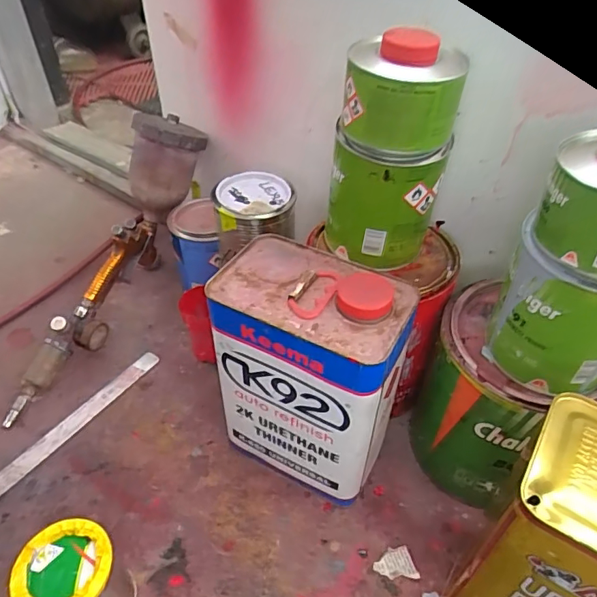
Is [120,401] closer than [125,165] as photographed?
Yes

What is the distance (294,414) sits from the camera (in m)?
0.46

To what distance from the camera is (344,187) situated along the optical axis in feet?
1.51

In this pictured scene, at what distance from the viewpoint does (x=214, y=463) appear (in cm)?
57.1

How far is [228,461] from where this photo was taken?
57.2 cm

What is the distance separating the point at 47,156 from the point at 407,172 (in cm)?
98.9

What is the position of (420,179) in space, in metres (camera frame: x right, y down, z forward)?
(0.108, -0.106, 0.433)

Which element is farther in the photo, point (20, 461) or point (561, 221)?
point (20, 461)

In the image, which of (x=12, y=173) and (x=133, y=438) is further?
(x=12, y=173)

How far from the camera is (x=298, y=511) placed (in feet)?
1.73

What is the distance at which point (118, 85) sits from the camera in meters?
1.47

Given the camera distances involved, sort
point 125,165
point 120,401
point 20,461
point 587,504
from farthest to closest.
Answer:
point 125,165, point 120,401, point 20,461, point 587,504

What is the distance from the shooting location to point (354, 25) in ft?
1.80

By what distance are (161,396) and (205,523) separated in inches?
7.09

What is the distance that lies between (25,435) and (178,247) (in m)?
0.30

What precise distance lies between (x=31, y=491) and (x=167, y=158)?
1.491 feet

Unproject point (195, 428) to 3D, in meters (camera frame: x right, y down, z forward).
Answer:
(-0.127, 0.160, 0.599)

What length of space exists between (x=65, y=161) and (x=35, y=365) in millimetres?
646

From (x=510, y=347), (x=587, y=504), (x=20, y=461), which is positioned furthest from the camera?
(x=20, y=461)

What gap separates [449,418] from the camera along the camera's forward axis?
0.47 m

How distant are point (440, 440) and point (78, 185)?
918 millimetres

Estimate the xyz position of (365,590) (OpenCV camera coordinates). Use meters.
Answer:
(0.066, 0.285, 0.477)

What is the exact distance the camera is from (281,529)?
514mm
